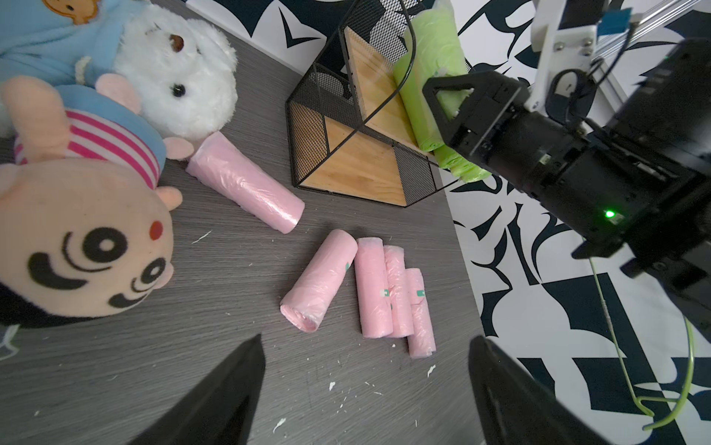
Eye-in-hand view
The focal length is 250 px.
A person stands in front of the camera, facing it. Which of their hands, left or right, is farther from the plush doll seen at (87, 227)?
left
Would the camera flash's light be weaker by the time it reached the plush doll than at the pink roll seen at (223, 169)?
no
Is the gripper's right side, from the camera's view, the side facing the pink roll?
no
After exchanging the positions of the pink roll and the plush doll, would the camera see the plush doll as the more distant of the two?
yes
